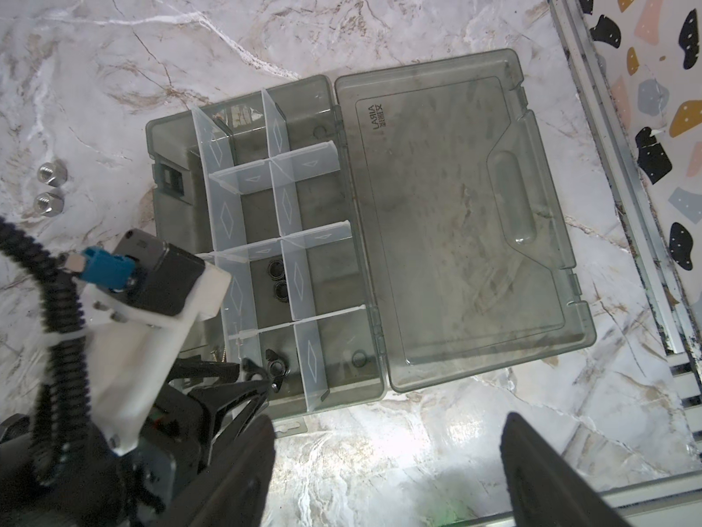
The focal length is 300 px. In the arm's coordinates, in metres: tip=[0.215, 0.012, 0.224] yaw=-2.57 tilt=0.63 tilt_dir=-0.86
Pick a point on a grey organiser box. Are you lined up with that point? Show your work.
Grey organiser box: at (393, 191)
Going straight down, the gripper lands at: (408, 349)
Error right in the picture ≈ -0.013 m
Error up in the picture ≈ 0.157 m
Picture right, in the arm's axes = (cos(yaw), sin(yaw)) = (cos(-2.57), sin(-2.57)) = (-0.841, -0.541)
Picture up, in the arm's axes = (-sin(yaw), cos(yaw)) = (0.541, -0.841)
Move = error right × picture right + error up × picture up = -0.013 × (-0.841, -0.541) + 0.157 × (0.541, -0.841) = (0.096, -0.125) m
Target = tip + move = (0.215, 0.012) + (0.096, -0.125) = (0.311, -0.113) m
Length of the move = √(0.096² + (-0.125)²) = 0.158 m
Lined up (within 0.02 m)? 0.158 ≥ 0.02, so no
